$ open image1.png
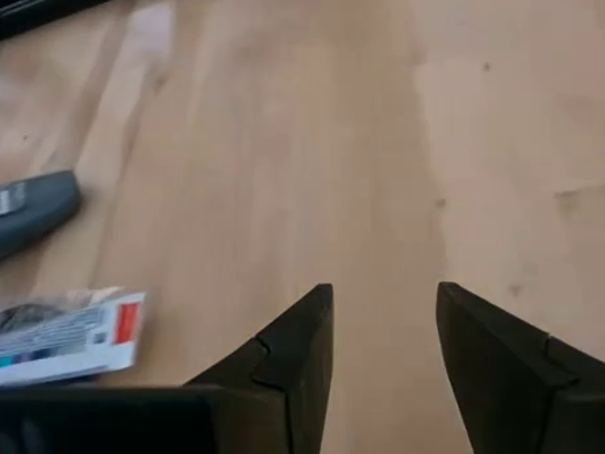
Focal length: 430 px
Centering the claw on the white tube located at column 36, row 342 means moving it 15.0 cm to the left and 6.0 cm down.
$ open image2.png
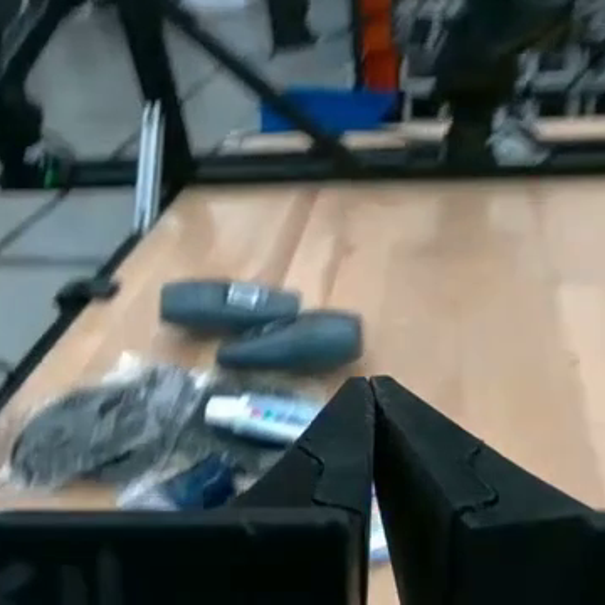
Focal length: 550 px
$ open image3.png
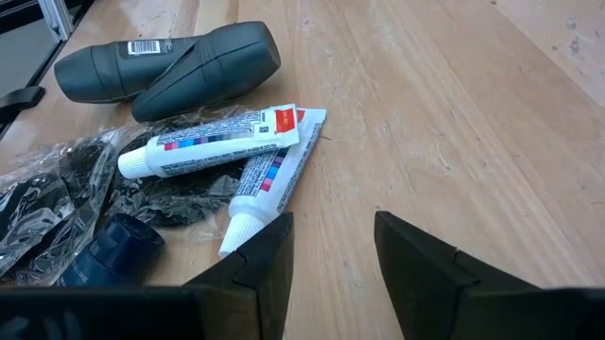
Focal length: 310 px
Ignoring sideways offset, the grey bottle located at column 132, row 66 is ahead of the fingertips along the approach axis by 14.8 cm.
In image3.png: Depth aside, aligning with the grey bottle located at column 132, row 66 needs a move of 14.0 cm to the left and 5.0 cm up.
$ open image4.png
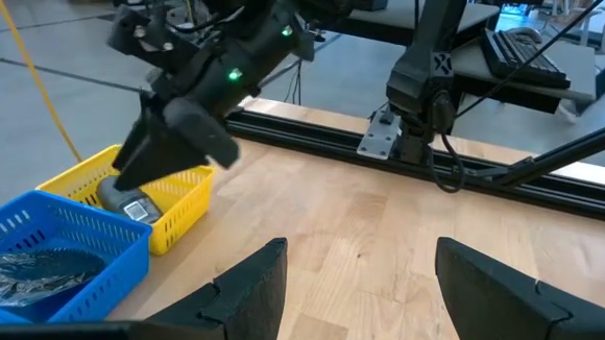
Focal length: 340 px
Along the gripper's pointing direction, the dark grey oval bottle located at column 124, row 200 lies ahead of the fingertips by 24.5 cm.
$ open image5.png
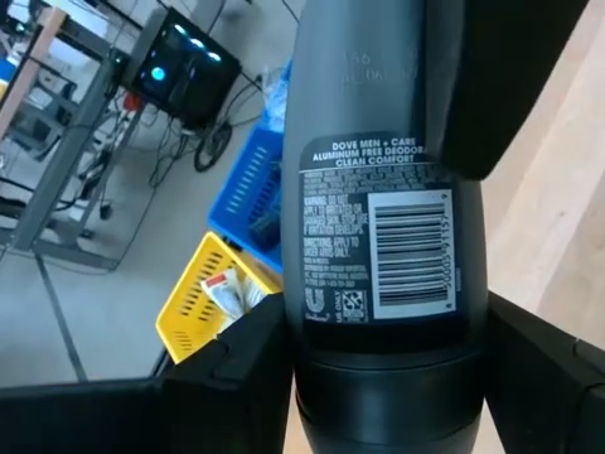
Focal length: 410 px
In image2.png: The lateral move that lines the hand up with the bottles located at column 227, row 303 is 7.9 cm to the left.
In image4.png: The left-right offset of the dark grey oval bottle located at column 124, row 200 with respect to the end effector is 23.5 cm to the left.
